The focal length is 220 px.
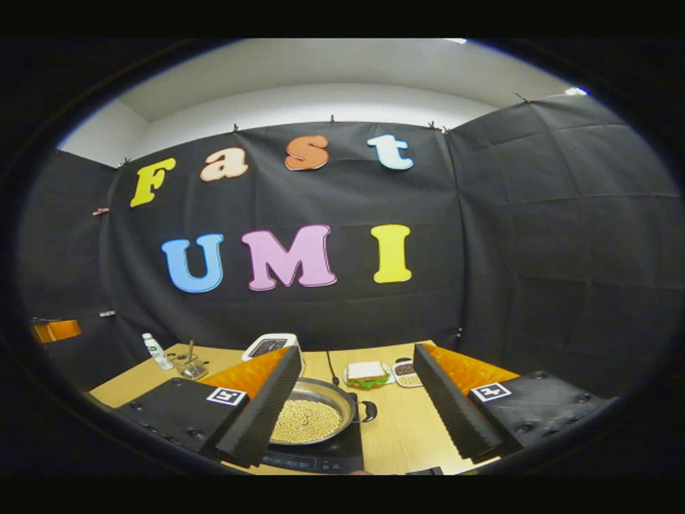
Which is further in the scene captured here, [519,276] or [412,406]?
[519,276]

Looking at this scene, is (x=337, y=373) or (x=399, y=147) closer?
(x=337, y=373)

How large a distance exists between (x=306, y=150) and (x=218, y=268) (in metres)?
0.681

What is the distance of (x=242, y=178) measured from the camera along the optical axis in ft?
2.616

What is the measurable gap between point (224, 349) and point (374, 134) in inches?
52.12

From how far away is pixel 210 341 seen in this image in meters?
0.792

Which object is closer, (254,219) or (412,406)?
(412,406)

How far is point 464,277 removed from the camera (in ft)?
2.865

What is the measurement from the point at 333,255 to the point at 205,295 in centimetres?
60.3

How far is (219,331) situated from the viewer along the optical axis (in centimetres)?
79.6

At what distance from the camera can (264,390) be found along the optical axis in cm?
7.6

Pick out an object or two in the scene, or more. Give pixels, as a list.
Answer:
- pot (312, 416)
- induction cooktop (338, 457)
- open table (395, 435)

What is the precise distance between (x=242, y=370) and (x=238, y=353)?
897 mm

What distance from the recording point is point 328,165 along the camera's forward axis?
32.42 inches

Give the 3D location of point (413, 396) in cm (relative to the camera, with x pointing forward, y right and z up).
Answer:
(41.4, 17.8, -40.0)

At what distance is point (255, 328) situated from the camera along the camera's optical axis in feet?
2.660

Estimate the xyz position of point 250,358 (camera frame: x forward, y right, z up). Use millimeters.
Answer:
(496, -264, -311)

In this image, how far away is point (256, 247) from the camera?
0.804 m
